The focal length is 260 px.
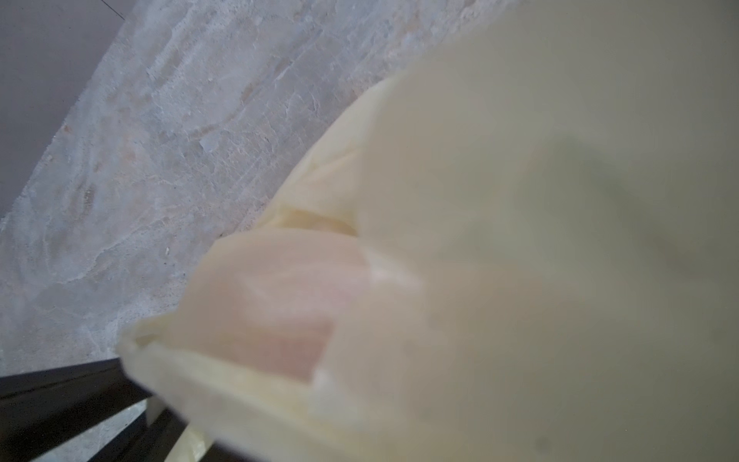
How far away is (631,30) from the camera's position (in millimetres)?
130

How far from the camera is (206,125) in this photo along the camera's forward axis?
0.193m

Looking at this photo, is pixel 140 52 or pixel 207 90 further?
pixel 140 52

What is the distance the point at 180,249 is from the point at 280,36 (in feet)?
0.521

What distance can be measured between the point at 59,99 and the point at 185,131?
154mm

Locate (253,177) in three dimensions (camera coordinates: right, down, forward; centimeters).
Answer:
(-7.1, -4.5, 17.9)

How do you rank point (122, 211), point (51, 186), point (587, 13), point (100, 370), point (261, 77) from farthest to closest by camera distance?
point (51, 186)
point (122, 211)
point (261, 77)
point (587, 13)
point (100, 370)

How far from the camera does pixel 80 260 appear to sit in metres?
0.213

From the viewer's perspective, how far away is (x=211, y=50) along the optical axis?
19.8 centimetres

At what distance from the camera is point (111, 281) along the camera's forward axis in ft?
0.664

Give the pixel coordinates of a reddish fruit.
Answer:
(280, 312)

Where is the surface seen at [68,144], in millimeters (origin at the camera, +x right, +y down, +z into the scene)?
(-254, -87, 229)

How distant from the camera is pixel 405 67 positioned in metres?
0.158

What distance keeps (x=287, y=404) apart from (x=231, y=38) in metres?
0.234

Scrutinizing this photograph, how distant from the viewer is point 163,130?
0.204 m

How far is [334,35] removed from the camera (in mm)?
172

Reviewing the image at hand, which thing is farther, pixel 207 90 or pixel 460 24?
pixel 207 90

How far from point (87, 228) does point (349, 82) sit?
0.238 metres
